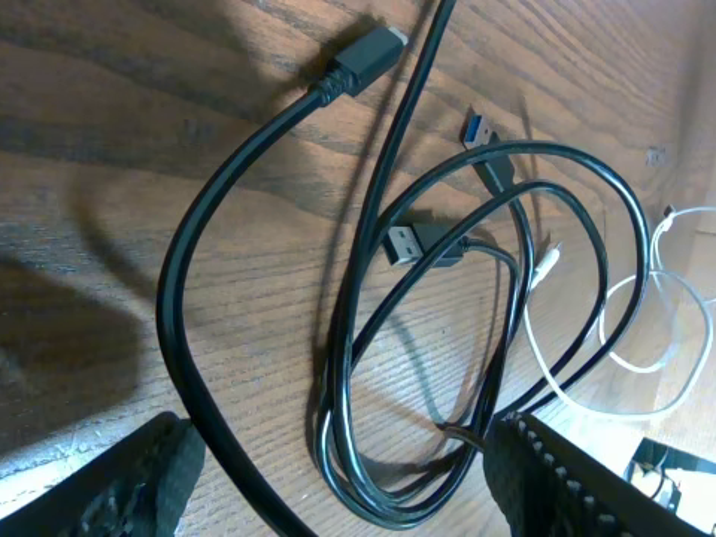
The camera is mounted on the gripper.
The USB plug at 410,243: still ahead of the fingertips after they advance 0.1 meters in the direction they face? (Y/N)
N

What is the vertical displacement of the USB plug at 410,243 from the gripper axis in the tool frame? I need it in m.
0.008 meters up

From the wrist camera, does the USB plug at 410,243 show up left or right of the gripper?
Right

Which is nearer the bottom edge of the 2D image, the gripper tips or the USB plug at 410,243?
The gripper tips

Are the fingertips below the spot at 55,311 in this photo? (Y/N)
Y

